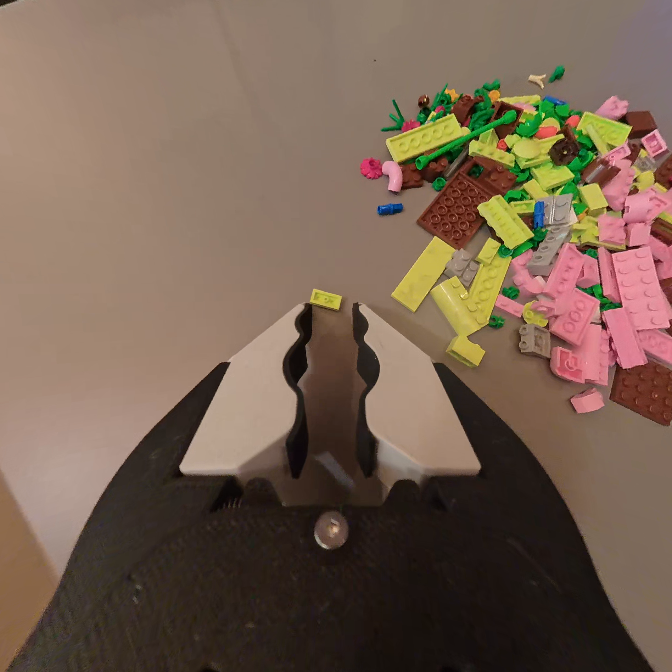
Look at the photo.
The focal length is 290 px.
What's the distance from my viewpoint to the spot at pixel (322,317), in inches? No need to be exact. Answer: Approximately 6 in.
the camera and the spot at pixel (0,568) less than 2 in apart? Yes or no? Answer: No.
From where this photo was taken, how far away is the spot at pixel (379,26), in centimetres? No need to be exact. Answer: Approximately 21 cm.
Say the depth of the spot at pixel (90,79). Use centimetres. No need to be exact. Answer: Approximately 18 cm.
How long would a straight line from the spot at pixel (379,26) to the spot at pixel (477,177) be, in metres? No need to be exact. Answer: Approximately 0.14 m.
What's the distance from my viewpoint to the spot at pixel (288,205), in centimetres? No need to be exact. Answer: Approximately 17 cm.
